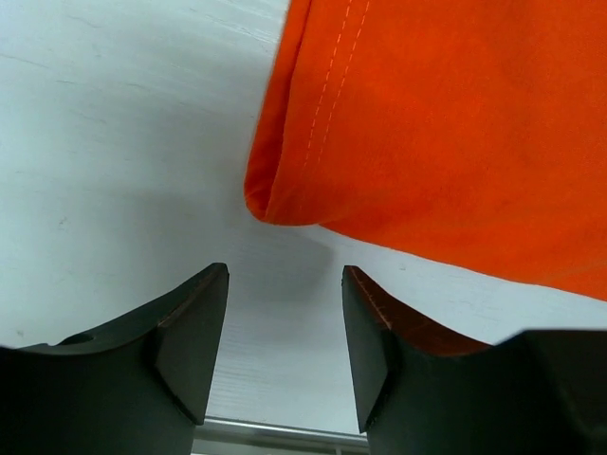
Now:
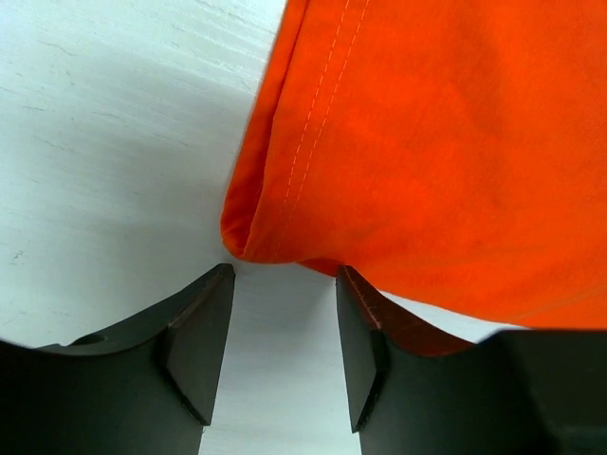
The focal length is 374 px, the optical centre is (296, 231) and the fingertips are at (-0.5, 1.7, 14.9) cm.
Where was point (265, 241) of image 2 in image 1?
[286, 204]
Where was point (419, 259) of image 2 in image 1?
[444, 220]
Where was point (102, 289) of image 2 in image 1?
[140, 251]
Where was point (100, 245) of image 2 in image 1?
[135, 211]
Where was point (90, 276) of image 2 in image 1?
[128, 239]
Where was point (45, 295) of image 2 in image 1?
[89, 257]
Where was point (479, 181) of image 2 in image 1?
[508, 137]
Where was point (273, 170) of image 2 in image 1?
[292, 134]
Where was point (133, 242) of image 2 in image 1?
[165, 206]
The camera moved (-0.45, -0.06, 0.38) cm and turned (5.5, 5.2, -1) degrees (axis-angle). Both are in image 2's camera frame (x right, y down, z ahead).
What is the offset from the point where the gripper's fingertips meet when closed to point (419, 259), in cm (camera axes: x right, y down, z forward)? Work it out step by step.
In image 1: (444, 220)
Lens distortion: small
Without the rotation = (444, 220) rotated by (-5.5, -5.2, 1) degrees = (406, 258)
Shift in x = 406 - 419 = -13 px
Pixels from centre = 406 - 296 = 110 px
Depth = (focal length × move right - pixels from centre × move ahead) / shift = (374 × (-0.45) - 110 × 0.38) / (-13) = (-168.3 - 41.8) / (-13) = -210.1 / (-13) = 16.2 cm
Right of the camera = (x - centre x) × depth / focal length = (419 - 296) × 16.2 / 374 = 5.3 cm
Down from the camera = (y - centre y) × depth / focal length = (259 - 231) × 16.2 / 374 = 1.2 cm
Offset = (right, down, depth) - fingertips = (5.3, 1.2, 16.2) - (-0.5, 1.7, 14.9) = (5.8, -0.5, 1.3) cm
Would closing now pinch that exact spot? no
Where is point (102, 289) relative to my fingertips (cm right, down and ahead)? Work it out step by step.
In image 1: (140, 251)
Lens distortion: small
Without the rotation = (140, 251) rotated by (-5.5, -5.2, 1) degrees = (96, 286)
Shift in x = 96 - 102 = -6 px, too small to triangulate
Depth by eye ≈ 14.7 cm
Right of the camera = (x - centre x) × depth / focal length = (102 - 296) × 14.7 / 374 = -7.6 cm
Down from the camera = (y - centre y) × depth / focal length = (289 - 231) × 14.7 / 374 = 2.3 cm
Offset = (right, down, depth) - fingertips = (-7.6, 2.3, 14.7) - (-0.5, 1.7, 14.9) = (-7.1, 0.6, -0.2) cm
Would closing now pinch that exact spot? no
